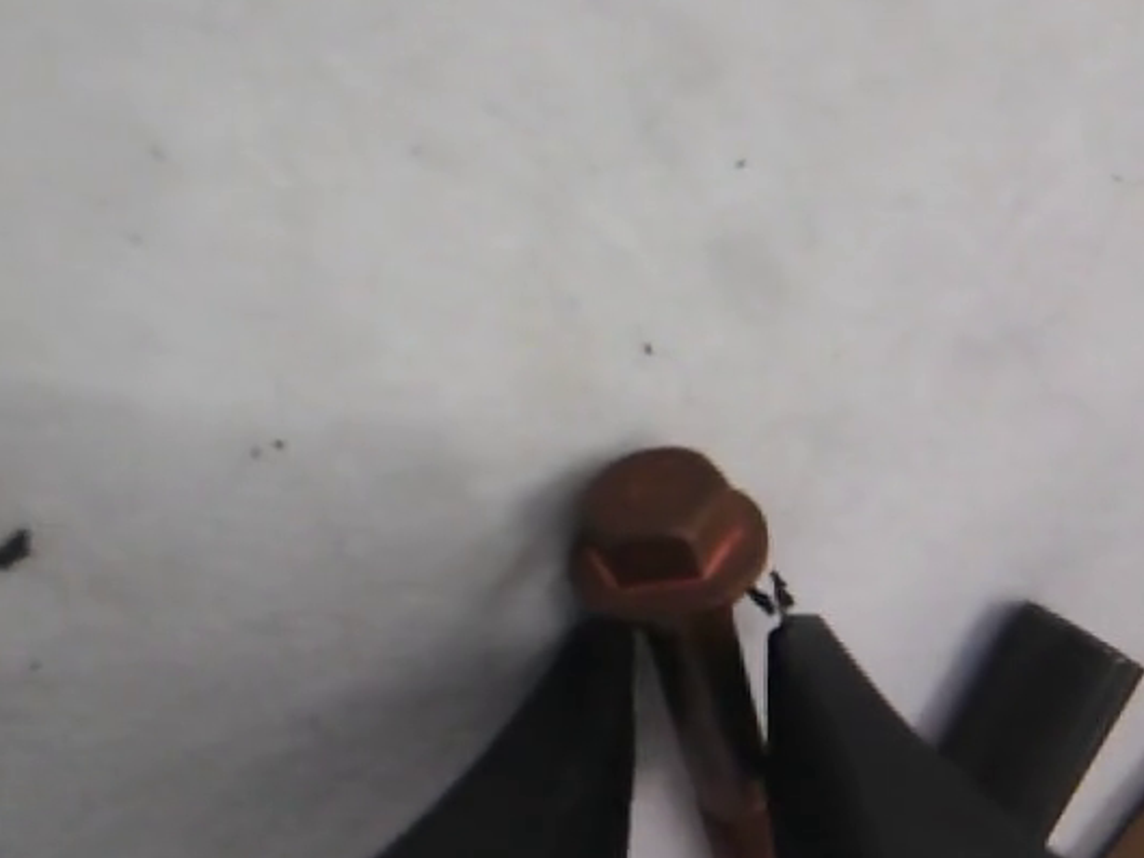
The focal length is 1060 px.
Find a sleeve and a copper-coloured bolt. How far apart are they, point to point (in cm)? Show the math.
Sleeve: pixel (1049, 705), depth ≈ 14.7 cm
Copper-coloured bolt: pixel (677, 543), depth ≈ 10.0 cm
Offset across the image ≈ 5.8 cm
Depth offset = 14.7 - 10.0 = 4.7 cm
Distance = √(offset across the image² + depth offset²) = √(5.8² + 4.7²) = 7.5 cm
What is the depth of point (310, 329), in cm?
9.9
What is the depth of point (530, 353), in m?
0.111
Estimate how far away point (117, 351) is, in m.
0.092
